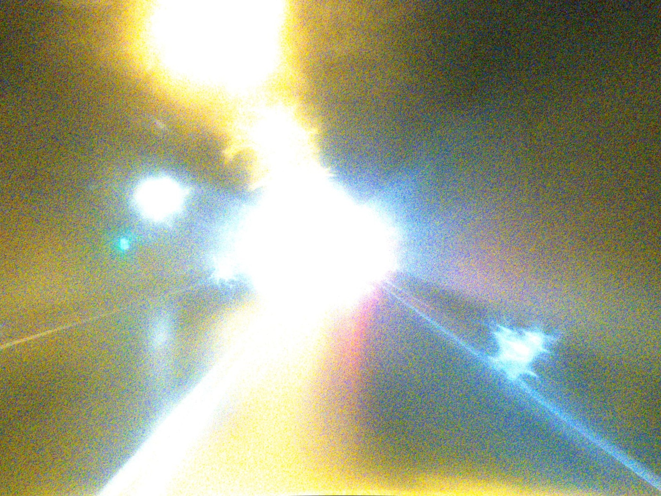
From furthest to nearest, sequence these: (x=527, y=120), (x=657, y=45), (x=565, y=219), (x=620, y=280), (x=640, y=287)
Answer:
(x=527, y=120) > (x=565, y=219) > (x=620, y=280) > (x=640, y=287) > (x=657, y=45)

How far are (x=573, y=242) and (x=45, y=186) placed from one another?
11.5 meters

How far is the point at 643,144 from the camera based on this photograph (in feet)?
26.7

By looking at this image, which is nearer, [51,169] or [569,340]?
[569,340]

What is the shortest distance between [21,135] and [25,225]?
1848 mm

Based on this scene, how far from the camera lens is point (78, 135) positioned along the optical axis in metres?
16.0

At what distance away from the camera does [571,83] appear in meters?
10.0

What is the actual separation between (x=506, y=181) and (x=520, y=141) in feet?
5.10

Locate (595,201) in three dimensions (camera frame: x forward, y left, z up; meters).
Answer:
(9.80, -3.92, 0.66)

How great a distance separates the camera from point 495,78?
13289mm

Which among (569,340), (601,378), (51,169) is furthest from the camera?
(51,169)

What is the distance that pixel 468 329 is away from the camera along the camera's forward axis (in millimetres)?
11892

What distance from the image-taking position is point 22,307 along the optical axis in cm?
1366

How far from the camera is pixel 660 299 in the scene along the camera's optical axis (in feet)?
25.5

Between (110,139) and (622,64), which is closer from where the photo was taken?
(622,64)

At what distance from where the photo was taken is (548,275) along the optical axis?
38.4ft

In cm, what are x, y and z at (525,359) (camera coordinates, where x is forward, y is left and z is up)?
(839, -246, -134)

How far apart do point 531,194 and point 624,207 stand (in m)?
4.06

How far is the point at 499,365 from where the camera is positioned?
27.6 ft

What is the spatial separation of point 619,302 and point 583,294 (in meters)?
1.16

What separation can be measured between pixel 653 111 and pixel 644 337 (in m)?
2.58

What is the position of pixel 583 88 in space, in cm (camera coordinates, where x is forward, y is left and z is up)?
(986, -378, 226)

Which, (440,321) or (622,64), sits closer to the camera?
(622,64)
